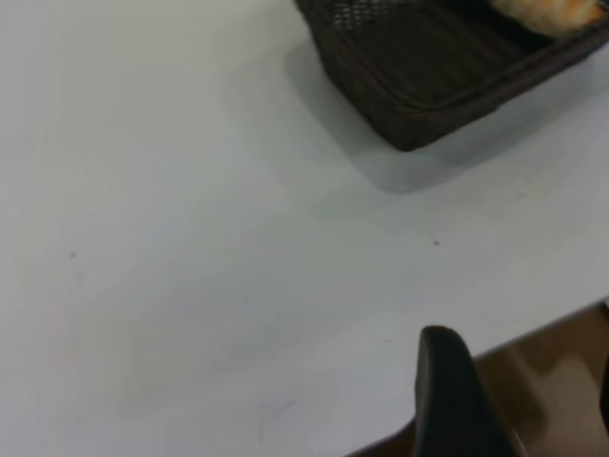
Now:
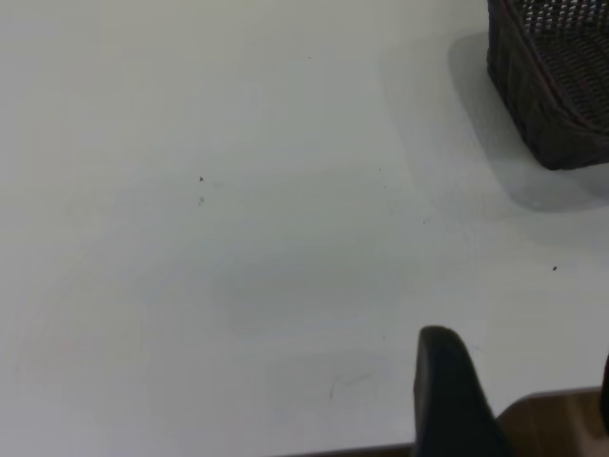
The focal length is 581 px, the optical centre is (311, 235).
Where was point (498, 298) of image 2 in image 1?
[393, 287]
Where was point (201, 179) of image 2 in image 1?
[72, 259]
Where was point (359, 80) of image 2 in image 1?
[206, 114]
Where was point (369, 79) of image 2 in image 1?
[216, 111]
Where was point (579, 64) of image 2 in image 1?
[405, 45]
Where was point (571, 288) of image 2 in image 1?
[455, 256]
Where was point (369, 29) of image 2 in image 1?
[203, 62]
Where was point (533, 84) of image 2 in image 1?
[362, 80]
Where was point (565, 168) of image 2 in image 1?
[419, 146]
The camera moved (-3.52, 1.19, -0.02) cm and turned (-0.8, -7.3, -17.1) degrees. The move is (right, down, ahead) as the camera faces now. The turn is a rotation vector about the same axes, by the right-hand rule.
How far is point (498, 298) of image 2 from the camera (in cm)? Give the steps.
In image 1: (393, 287)
Lens distortion: small
Corrected for the turn = (393, 287) rotated by (0.8, 7.3, 17.1) degrees = (451, 314)
Disparity in x = 451 - 498 = -47 px
Pixels from centre = 451 - 311 = 140 px
Depth = (focal length × move right - pixels from centre × move ahead) / disparity = (581 × (-3.52) - 140 × (-0.02)) / (-47) = (-2045.12 - (-2.8)) / (-47) = -2042.32 / (-47) = 43.5 cm
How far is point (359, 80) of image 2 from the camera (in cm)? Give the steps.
In image 1: (206, 114)
Lens distortion: small
Corrected for the turn = (206, 114) rotated by (0.8, 7.3, 17.1) degrees = (321, 92)
Disparity in x = 321 - 359 = -38 px
Pixels from centre = 321 - 311 = 10 px
Depth = (focal length × move right - pixels from centre × move ahead) / disparity = (581 × (-3.52) - 10 × (-0.02)) / (-38) = (-2045.12 - (-0.2)) / (-38) = -2044.92 / (-38) = 53.8 cm
